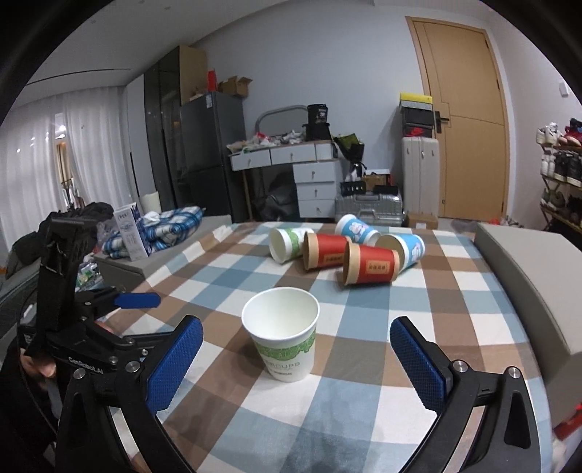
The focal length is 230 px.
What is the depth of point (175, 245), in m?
0.489
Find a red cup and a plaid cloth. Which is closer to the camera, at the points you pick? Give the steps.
Red cup: at (366, 265), depth ≈ 31.7 cm
Plaid cloth: at (356, 416), depth ≈ 15.8 cm
Comparison: 15.8 < 31.7
Closer to the camera: plaid cloth
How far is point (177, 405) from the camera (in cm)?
17.1
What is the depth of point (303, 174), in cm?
169.5
